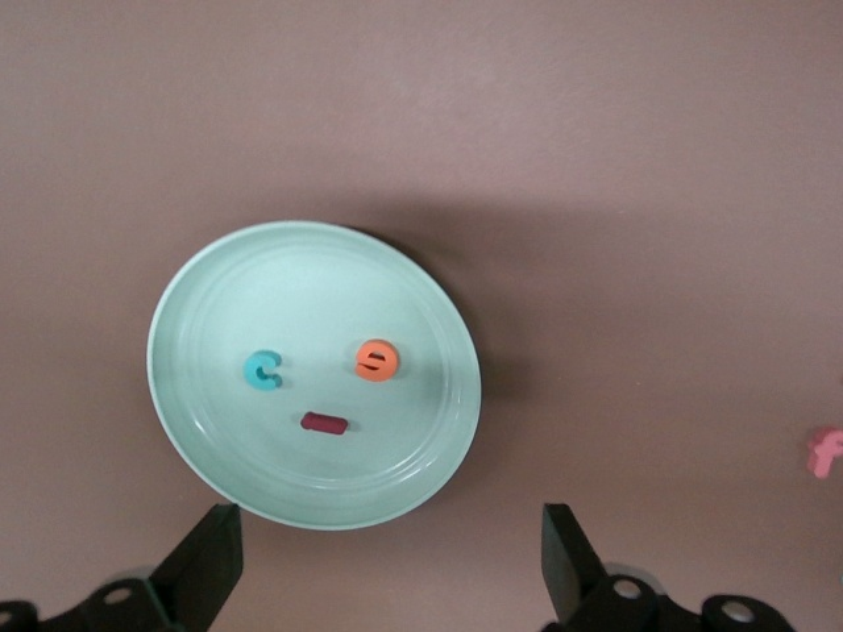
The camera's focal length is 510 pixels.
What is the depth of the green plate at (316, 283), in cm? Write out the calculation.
Real size ~ 19.6 cm
Edges: (151, 321), (476, 430)
Apparent size = sqrt((476 - 151)**2 + (430 - 321)**2) = 343 px
Distance = focal length * real size / apparent size = 510 * 19.6 / 343 = 29.1 cm
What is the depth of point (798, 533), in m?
0.343
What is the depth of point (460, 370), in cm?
29.8
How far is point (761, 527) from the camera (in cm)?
34.3
